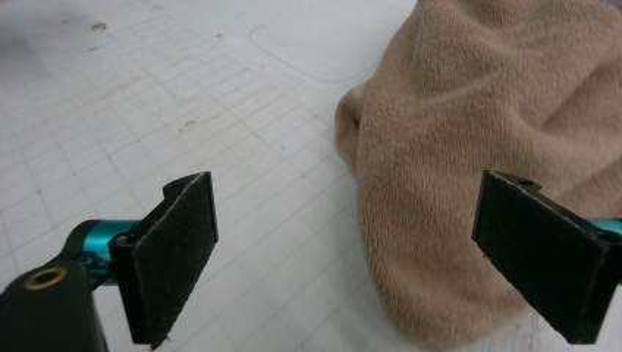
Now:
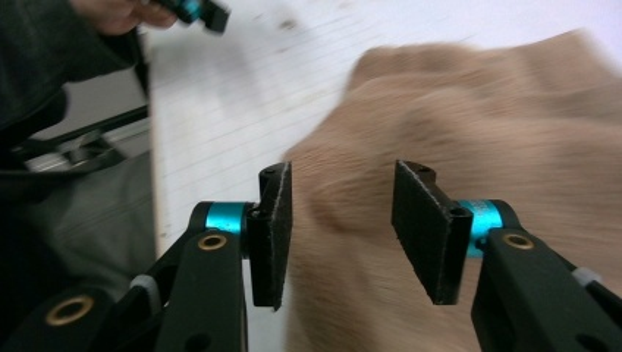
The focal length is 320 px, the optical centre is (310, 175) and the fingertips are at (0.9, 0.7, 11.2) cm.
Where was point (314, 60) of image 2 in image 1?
[126, 55]
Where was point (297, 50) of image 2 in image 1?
[109, 47]
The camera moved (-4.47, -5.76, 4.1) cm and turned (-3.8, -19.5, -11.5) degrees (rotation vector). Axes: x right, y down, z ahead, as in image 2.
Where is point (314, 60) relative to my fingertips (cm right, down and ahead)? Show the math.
In image 1: (126, 55)
Lens distortion: small
With the camera's turn undone = (126, 55) rotated by (3.8, 19.5, 11.5) degrees = (274, 23)
Parallax in x = 274 − 314 = -40 px
Pixels from centre = 274 − 310 = -36 px
Depth = (focal length × move right − pixels from centre × move ahead) ÷ parallax = (320 × (-4.47) − (-36) × 4.1) ÷ (-40) = (-1430.4 − (-147.6)) ÷ (-40) = -1282.8 ÷ (-40) = 32.1 cm
Right of the camera = (x − centre x) × depth ÷ focal length = (314 − 310) × 32.1 ÷ 320 = 0.4 cm
Down from the camera = (y − centre y) × depth ÷ focal length = (60 − 175) × 32.1 ÷ 320 = -11.5 cm
From the fingertips = (right, down, depth) − fingertips = (0.4, -11.5, 32.1) − (0.9, 0.7, 11.2) = (-0.5, -12.2, 20.9) cm
Would closing now pinch that exact spot? no
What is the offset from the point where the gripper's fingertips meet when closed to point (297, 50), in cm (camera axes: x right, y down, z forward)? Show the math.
In image 1: (109, 47)
Lens distortion: small
With the camera's turn undone = (109, 47) rotated by (3.8, 19.5, 11.5) degrees = (261, 15)
Parallax in x = 261 − 297 = -36 px
Pixels from centre = 261 − 310 = -49 px
Depth = (focal length × move right − pixels from centre × move ahead) ÷ parallax = (320 × (-4.47) − (-49) × 4.1) ÷ (-36) = (-1430.4 − (-200.9)) ÷ (-36) = -1229.5 ÷ (-36) = 34.2 cm
Right of the camera = (x − centre x) × depth ÷ focal length = (297 − 310) × 34.2 ÷ 320 = -1.4 cm
Down from the camera = (y − centre y) × depth ÷ focal length = (50 − 175) × 34.2 ÷ 320 = -13.4 cm
From the fingertips = (right, down, depth) − fingertips = (-1.4, -13.4, 34.2) − (0.9, 0.7, 11.2) = (-2.3, -14.1, 23.0) cm
Would closing now pinch that exact spot? no
